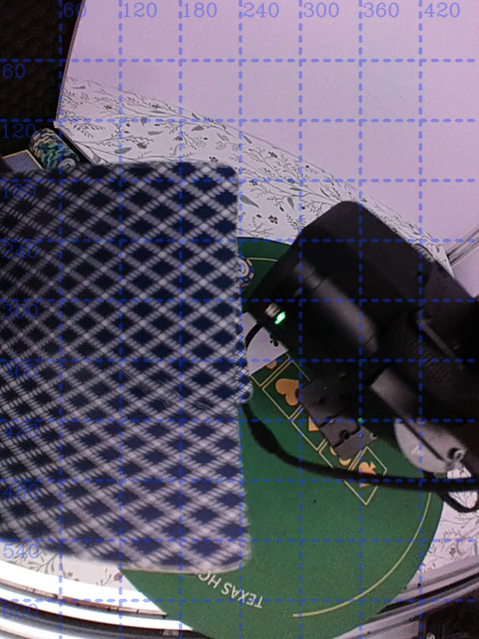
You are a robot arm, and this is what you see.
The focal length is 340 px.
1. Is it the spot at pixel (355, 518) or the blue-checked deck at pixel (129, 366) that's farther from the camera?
spot at pixel (355, 518)
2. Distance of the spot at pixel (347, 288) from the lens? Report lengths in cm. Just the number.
11.8
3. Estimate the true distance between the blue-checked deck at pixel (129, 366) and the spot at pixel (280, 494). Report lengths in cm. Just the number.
29.6
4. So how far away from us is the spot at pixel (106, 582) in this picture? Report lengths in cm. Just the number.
19.3
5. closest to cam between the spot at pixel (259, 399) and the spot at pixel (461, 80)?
spot at pixel (259, 399)
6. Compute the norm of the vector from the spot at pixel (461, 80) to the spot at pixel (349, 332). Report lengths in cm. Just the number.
64.9
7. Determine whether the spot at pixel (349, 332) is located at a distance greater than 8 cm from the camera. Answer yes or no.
Yes.
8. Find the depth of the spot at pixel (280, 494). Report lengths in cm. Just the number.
28.8
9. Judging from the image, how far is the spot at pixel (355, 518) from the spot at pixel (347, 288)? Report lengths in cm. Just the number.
30.2
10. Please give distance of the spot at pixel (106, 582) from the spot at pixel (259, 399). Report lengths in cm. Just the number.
22.1
